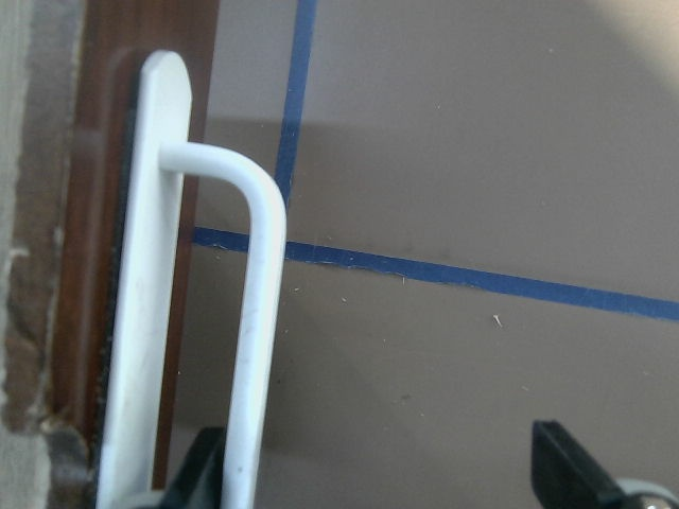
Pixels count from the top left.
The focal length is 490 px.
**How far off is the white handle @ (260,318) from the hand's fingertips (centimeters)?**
7.1

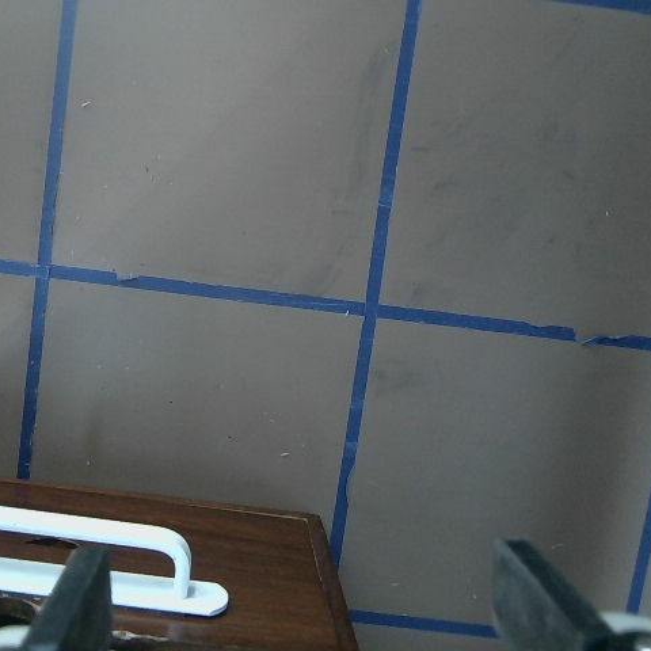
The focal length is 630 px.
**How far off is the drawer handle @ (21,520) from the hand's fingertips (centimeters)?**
19.8

